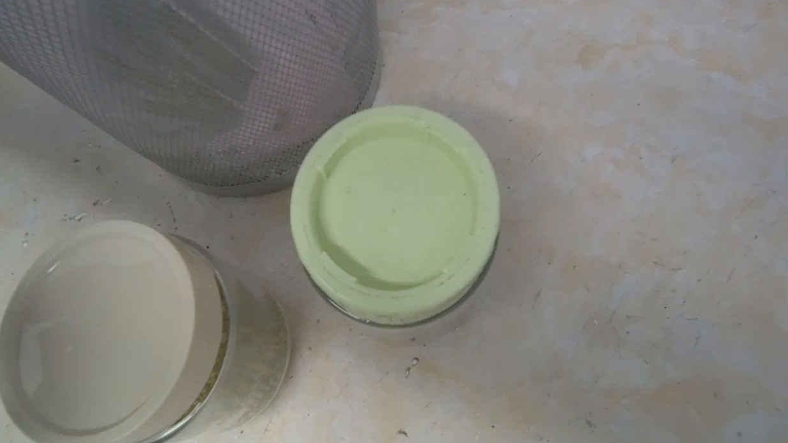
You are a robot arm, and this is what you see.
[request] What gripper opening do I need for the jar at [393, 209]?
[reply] roughly 76mm
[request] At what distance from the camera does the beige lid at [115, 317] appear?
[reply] The beige lid at [115, 317] sits about 154mm away.
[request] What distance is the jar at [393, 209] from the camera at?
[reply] It's roughly 159mm from the lens.
